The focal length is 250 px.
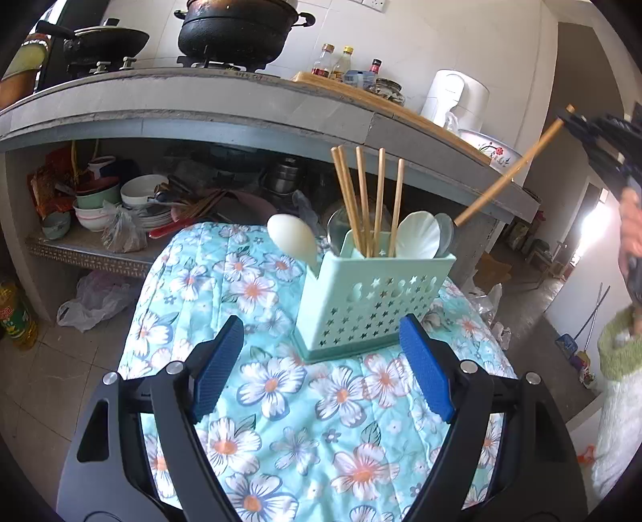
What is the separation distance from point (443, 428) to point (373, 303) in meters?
0.186

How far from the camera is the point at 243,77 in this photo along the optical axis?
0.860ft

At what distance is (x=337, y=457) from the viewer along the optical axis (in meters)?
0.176

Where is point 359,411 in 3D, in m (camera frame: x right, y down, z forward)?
(0.040, 0.169, 0.227)

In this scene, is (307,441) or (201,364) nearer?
(201,364)

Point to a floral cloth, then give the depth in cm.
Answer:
(280, 401), 21.5 cm

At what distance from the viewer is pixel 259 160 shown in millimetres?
769

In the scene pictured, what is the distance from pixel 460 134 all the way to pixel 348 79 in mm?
391

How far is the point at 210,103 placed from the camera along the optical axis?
27.1 centimetres

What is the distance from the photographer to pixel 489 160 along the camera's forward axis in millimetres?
433

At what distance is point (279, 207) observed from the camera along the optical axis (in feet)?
2.466

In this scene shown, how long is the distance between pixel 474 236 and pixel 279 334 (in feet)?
1.921

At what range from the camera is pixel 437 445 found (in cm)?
19.6

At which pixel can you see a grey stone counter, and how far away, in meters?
(240,105), 0.284 meters

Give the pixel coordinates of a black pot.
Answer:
(237,28)

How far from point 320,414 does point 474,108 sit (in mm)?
930

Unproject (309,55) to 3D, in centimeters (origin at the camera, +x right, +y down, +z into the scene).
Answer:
(-4.8, -70.8, 66.1)

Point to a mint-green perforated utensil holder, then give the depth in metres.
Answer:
(370, 299), 0.250 metres

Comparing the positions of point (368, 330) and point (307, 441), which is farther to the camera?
point (368, 330)

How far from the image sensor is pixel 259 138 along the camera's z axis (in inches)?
13.62

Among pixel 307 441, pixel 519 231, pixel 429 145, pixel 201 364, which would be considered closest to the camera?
pixel 201 364
